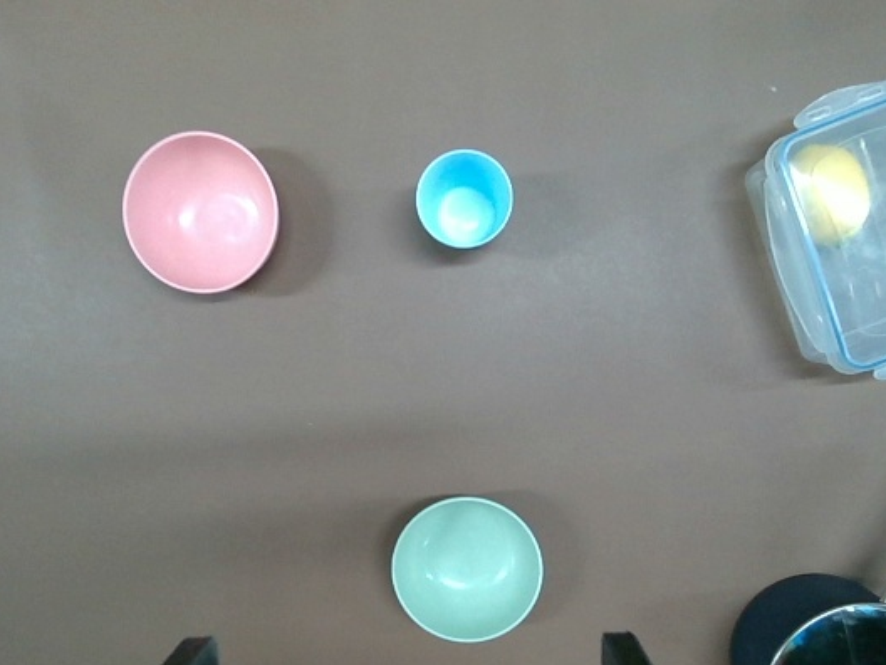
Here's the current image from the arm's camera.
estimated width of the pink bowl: 13.5 centimetres
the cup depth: 58.5 centimetres
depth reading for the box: 54.3 centimetres
